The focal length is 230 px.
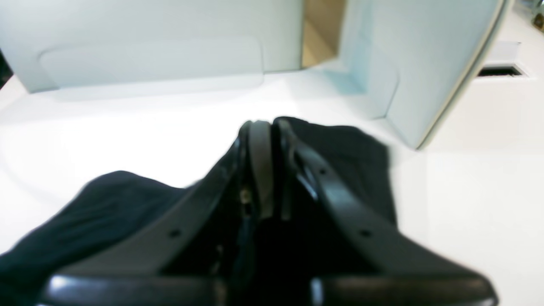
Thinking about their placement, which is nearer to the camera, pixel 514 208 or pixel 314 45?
pixel 514 208

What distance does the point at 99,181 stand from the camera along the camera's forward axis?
0.360m

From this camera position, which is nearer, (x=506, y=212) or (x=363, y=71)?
(x=506, y=212)

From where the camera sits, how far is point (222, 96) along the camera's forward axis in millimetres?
531

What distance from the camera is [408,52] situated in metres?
0.372

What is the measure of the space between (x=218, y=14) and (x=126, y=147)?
1.039ft

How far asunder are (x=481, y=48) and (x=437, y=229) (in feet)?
0.772

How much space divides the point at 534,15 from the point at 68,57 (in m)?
1.522

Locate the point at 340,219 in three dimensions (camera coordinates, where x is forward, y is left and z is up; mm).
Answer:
(62, -18, -17)

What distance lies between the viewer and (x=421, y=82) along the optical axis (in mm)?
361

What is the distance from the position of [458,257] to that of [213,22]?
0.574 meters

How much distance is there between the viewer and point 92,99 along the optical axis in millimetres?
531

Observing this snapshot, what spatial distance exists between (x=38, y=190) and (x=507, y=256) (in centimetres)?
70.0

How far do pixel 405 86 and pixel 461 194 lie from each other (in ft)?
0.637

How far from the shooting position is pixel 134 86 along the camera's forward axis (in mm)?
562

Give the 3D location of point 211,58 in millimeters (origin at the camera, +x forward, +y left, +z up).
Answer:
(538, 141, 219)

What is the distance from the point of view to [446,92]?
322 mm

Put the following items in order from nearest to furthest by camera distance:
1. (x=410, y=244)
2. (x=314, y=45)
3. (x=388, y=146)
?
(x=410, y=244) < (x=388, y=146) < (x=314, y=45)

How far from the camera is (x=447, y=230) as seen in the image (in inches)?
12.76

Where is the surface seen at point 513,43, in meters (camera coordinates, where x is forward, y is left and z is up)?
(0.646, -0.683, 0.310)

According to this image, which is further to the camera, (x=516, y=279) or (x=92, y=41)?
(x=92, y=41)

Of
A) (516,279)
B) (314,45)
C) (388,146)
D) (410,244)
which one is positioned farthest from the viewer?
(314,45)

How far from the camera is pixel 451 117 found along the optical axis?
477 millimetres
